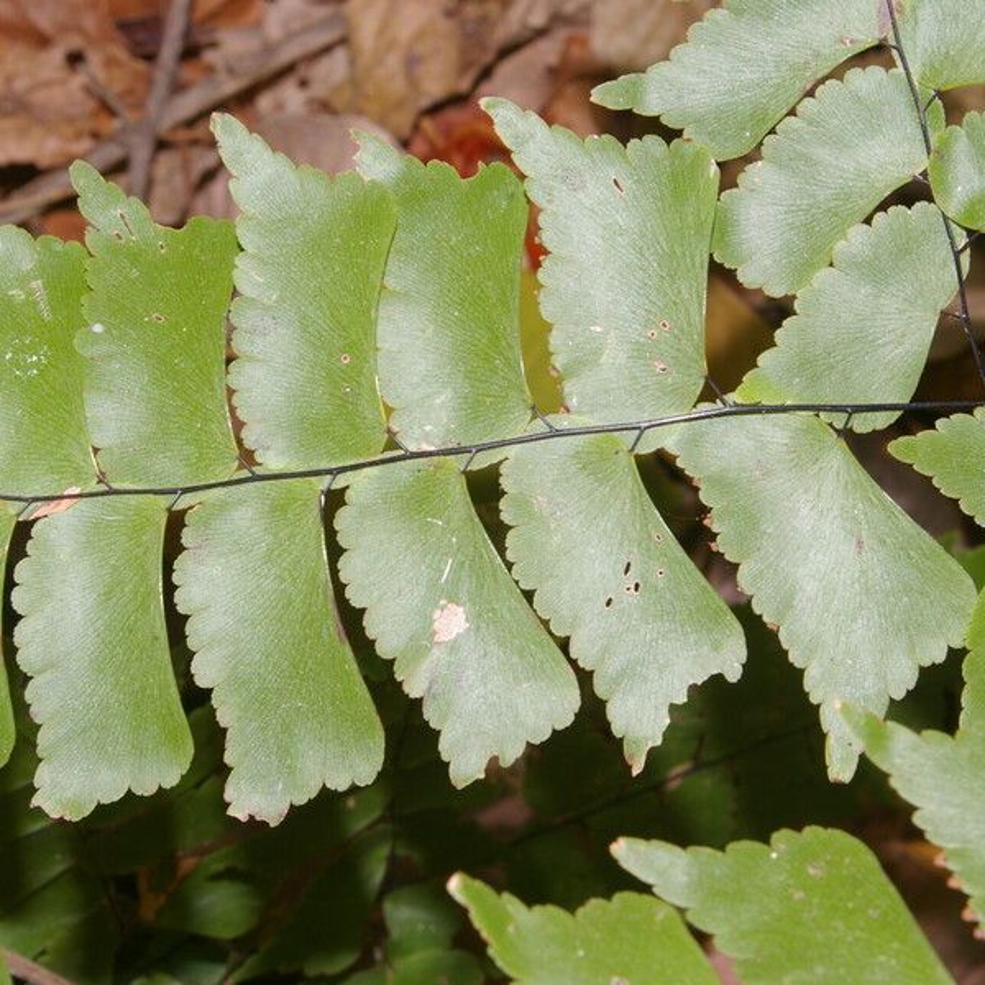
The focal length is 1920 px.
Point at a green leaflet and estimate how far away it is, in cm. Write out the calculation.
Position in the image: (826, 562)
Edges: (731, 421), (911, 687)
Size in the image = sqrt((911 - 731)^2 + (687 - 421)^2) = 321 px
Actual size ≈ 2.6 cm
Distance = focal length * actual size / size in the image = 1920 * 2.6 / 321 = 15.6 cm
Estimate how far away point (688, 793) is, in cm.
19.5
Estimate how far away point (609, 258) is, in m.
0.16
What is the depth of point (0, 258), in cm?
15.8
